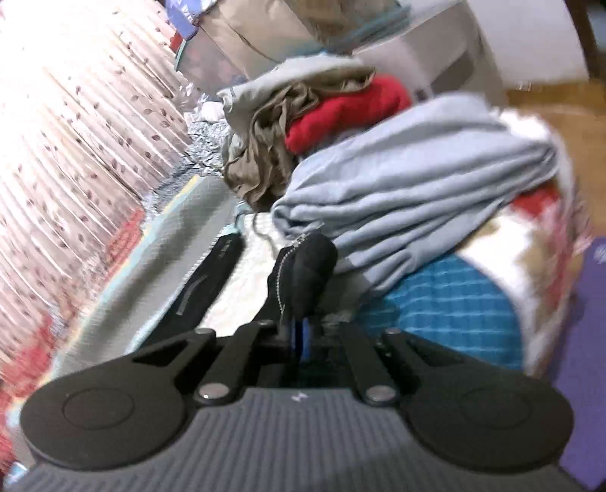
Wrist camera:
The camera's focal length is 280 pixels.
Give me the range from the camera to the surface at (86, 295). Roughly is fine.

It's roughly 88 centimeters from the lens.

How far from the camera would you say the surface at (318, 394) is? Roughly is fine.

It's about 6 centimeters away.

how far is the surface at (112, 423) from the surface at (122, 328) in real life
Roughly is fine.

Around 69 centimeters, point to point.

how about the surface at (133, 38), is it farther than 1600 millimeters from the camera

No.

